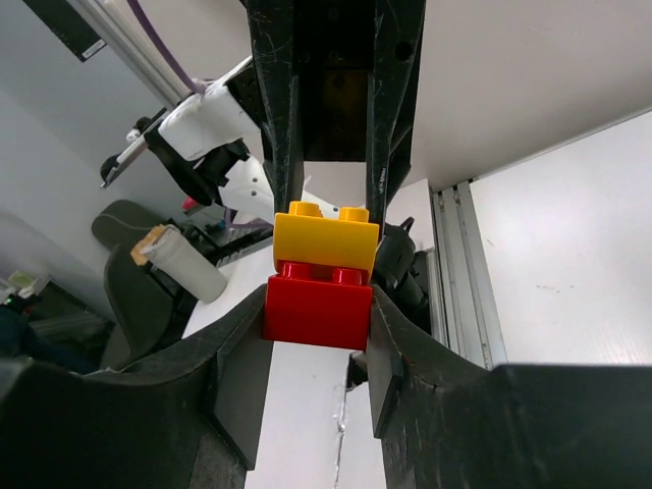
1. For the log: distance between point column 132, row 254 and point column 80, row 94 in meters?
0.97 meters
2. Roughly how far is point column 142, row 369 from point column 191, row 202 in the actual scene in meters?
1.47 meters
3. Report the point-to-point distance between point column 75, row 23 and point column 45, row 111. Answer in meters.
1.82 meters
